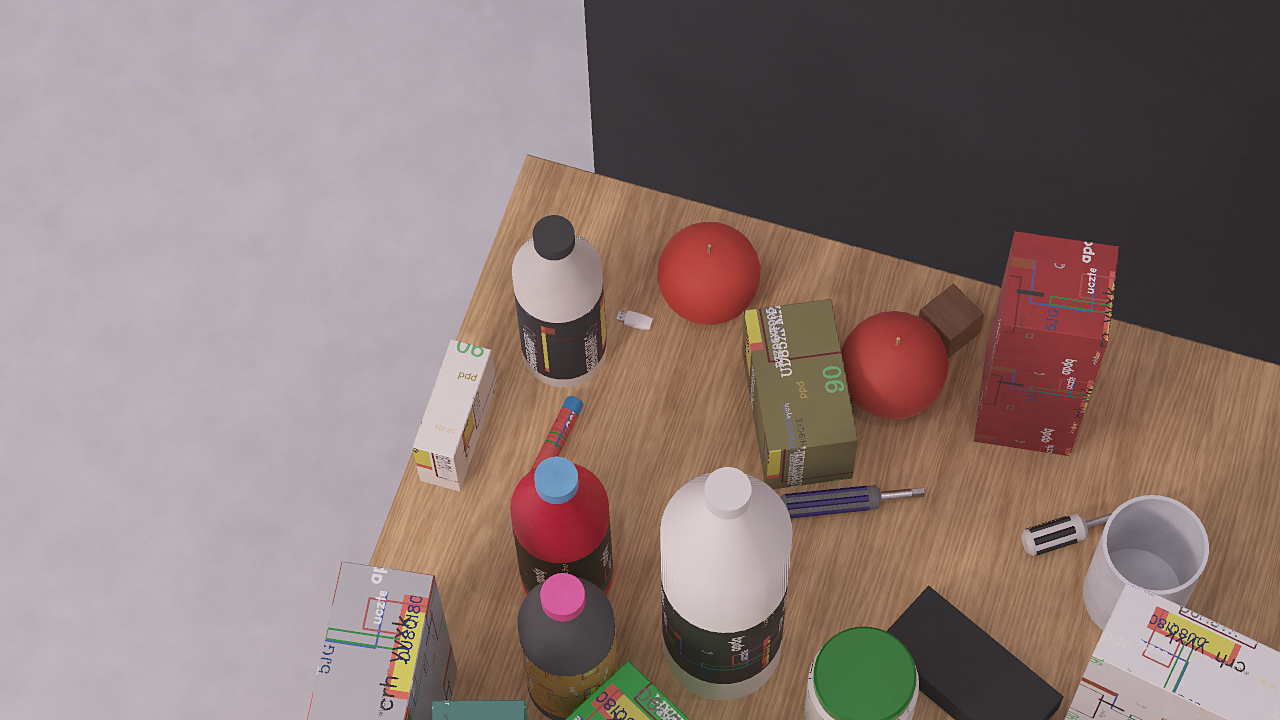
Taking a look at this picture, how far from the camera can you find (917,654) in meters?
2.02

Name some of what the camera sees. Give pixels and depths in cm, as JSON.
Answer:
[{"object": "bottle", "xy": [566, 643], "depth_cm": 190.0}, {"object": "screwdriver", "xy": [843, 500], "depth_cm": 208.3}]

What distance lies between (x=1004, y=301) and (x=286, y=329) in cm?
111.9

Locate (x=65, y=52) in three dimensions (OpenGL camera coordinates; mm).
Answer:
(-625, 335, -3023)

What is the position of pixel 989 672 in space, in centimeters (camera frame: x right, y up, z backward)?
(25.3, -22.7, -201.4)

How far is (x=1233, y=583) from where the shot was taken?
2.07m

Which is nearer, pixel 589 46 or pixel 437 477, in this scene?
pixel 437 477

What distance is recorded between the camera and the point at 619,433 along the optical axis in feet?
6.99

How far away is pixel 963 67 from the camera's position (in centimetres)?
223.7

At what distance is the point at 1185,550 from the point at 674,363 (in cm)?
41.5

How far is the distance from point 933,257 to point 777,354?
20.20 inches

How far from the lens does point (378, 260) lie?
291.3 centimetres

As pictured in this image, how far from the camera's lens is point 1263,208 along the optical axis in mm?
2285

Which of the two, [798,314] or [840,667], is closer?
[840,667]

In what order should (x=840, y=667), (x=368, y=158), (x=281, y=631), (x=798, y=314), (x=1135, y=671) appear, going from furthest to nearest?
(x=368, y=158)
(x=281, y=631)
(x=798, y=314)
(x=840, y=667)
(x=1135, y=671)

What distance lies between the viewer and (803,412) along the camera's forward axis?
6.729 feet

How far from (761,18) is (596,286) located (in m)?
0.35

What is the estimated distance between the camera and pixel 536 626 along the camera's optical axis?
1904mm
